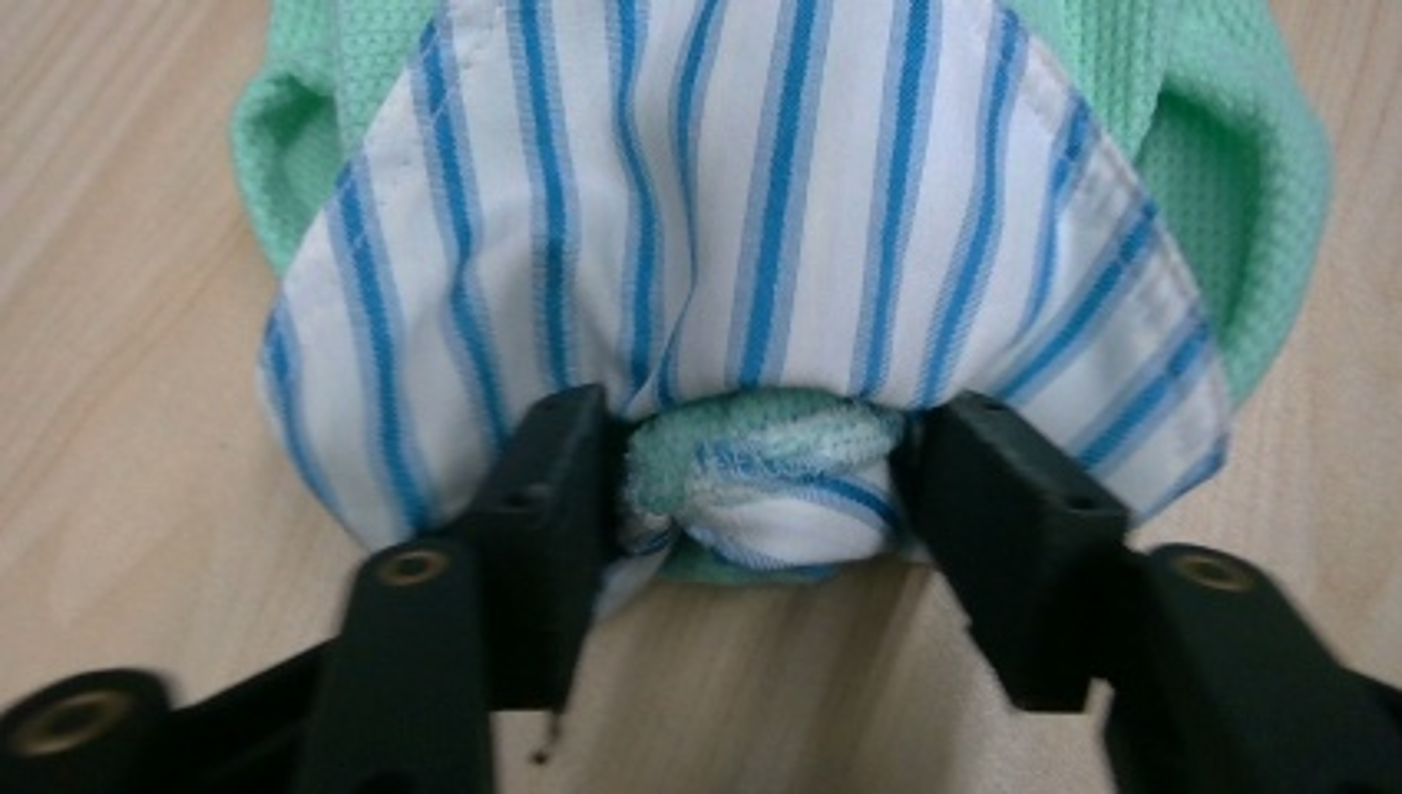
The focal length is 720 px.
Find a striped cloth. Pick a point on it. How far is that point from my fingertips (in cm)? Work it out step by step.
Where the fingertips would meet: at (762, 444), depth ≈ 11.4 cm
Striped cloth: at (689, 200), depth ≈ 8.4 cm
Forward = object depth − fingertip depth = 8.4 − 11.4 = -3.0 cm
Right of the fingertips ≈ -1.1 cm
Down from the fingertips ≈ -3.0 cm
Straight-line distance = √(forward² + right² + down²) = √((-3.0)² + (-1.1)² + (-3.0)²) = 4.4 cm
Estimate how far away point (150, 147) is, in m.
0.133
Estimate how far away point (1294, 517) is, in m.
0.111
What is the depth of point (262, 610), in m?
0.112
